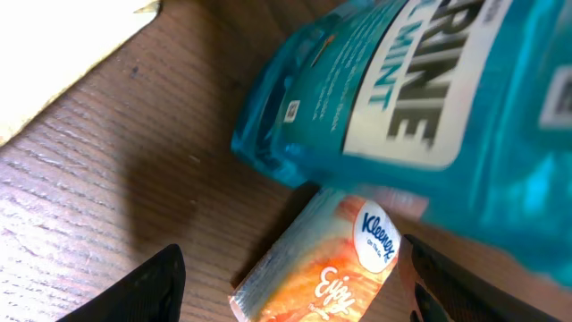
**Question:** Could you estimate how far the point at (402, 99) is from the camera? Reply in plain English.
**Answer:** From the lens, the point at (402, 99) is about 6.3 cm away.

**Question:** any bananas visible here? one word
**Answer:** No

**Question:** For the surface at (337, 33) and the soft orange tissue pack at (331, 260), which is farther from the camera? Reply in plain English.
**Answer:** Of the surface at (337, 33) and the soft orange tissue pack at (331, 260), the one with the larger depth is the soft orange tissue pack at (331, 260).

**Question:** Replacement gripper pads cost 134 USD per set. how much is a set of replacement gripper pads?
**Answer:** A set costs 134 USD.

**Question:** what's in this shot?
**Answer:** A close-up of a brown wood-grain surface with a shiny teal item in the foreground, an orange and white Kleenex pack, part of a pale item in the corner and dark gripper tips at the bottom edge.

